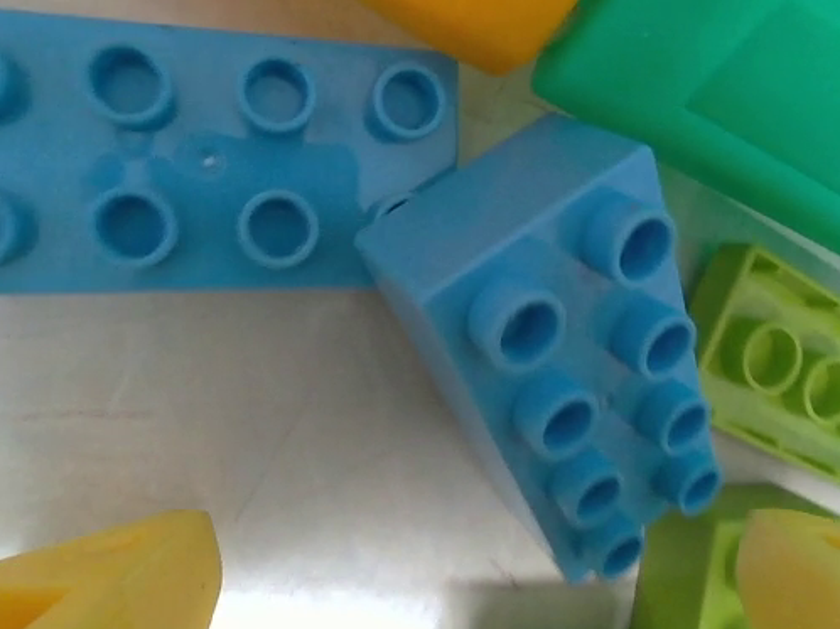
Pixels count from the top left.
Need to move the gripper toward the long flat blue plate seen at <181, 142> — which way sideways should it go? left
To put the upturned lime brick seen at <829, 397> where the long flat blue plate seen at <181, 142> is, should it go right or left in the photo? left
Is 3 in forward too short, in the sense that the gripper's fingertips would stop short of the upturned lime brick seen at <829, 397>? No
